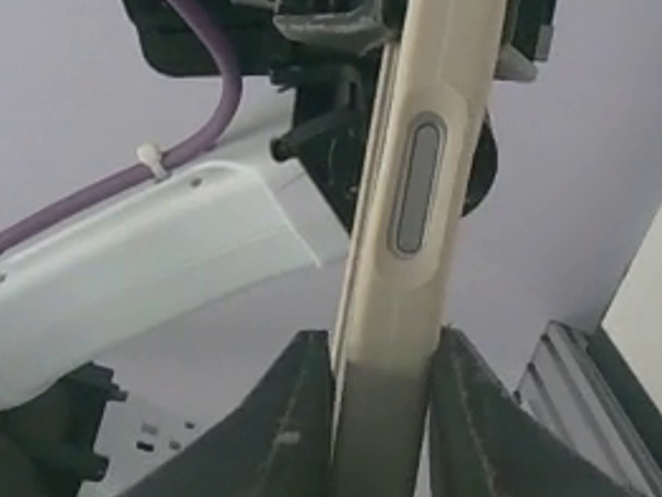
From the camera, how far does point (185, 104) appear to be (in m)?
0.724

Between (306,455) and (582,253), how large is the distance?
0.752 meters

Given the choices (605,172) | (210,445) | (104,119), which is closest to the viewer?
(210,445)

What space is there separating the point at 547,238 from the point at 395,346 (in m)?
0.703

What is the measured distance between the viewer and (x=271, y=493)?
0.086 meters

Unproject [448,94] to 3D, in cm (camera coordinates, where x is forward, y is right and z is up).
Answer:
(12.4, 1.5, 2.0)

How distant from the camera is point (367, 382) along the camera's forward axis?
0.427 feet

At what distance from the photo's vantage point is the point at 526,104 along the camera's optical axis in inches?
30.18

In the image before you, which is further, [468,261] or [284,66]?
[468,261]

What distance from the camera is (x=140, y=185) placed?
387mm

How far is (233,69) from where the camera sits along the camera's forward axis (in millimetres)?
331

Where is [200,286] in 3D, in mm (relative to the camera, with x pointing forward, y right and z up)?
(383, -49, -14)

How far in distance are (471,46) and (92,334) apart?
300 millimetres

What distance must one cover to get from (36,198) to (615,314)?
1.454 ft

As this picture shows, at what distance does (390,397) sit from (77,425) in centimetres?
34.7

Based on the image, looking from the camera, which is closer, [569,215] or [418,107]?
[418,107]

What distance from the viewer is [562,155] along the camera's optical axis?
0.783 m

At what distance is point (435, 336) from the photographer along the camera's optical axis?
5.10 inches

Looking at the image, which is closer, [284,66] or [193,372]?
[284,66]

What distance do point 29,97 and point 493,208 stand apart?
14.47 inches

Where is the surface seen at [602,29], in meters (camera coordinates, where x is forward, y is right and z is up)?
(0.744, 0.209, 0.169)

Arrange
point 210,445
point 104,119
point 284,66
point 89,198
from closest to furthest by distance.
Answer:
point 210,445, point 284,66, point 89,198, point 104,119

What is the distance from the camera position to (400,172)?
12.5 cm
